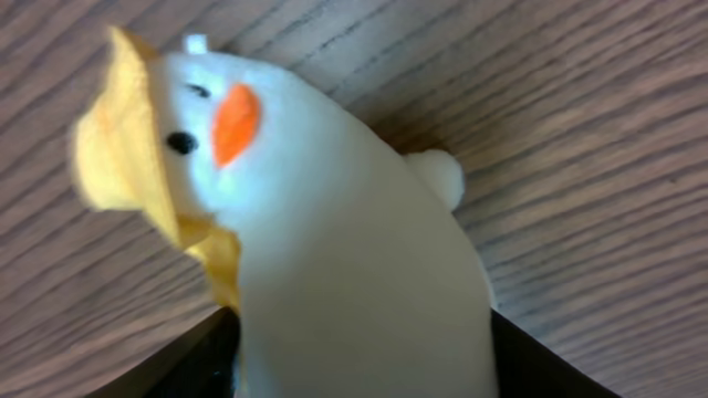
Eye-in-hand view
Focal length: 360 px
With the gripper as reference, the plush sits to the left.
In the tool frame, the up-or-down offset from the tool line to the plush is 5cm up.
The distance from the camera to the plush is 8cm.
